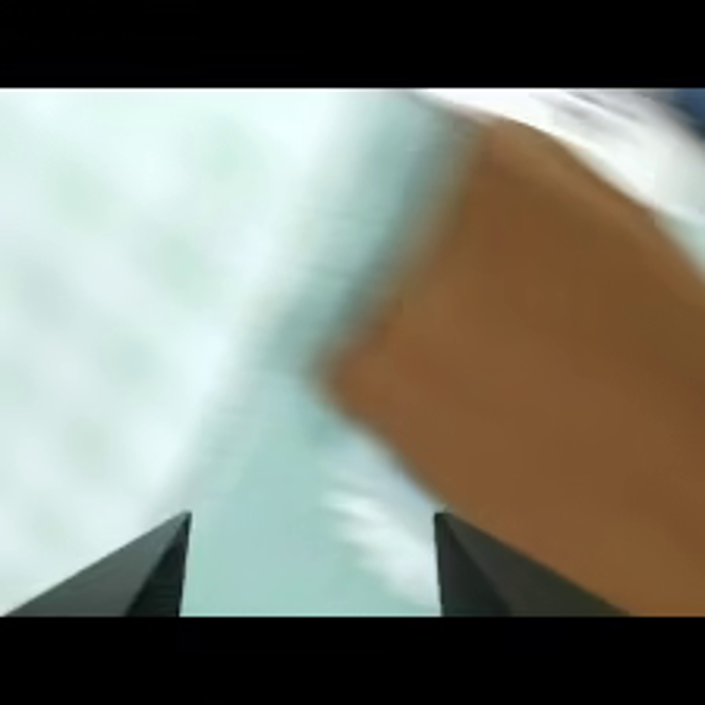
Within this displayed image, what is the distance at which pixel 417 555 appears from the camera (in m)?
0.444

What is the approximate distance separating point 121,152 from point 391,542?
12.13 inches

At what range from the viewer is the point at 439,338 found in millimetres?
421

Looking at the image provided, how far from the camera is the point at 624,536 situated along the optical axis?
0.401 metres

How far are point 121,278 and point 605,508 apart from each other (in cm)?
33.3

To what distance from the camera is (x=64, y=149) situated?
19.25 inches

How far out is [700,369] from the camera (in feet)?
1.240

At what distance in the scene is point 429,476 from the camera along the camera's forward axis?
434 mm

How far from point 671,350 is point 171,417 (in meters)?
0.309

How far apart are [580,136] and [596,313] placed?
0.094m

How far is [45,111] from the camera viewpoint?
49.0cm

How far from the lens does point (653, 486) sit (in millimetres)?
393

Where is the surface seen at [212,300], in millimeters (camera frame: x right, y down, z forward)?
(-61, -59, 467)

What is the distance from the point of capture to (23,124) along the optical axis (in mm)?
497

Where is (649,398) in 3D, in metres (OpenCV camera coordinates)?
(0.184, 0.003, 0.387)

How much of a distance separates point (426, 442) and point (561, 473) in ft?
0.256

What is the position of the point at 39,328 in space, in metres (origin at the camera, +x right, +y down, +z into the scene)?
(-0.190, -0.045, 0.515)
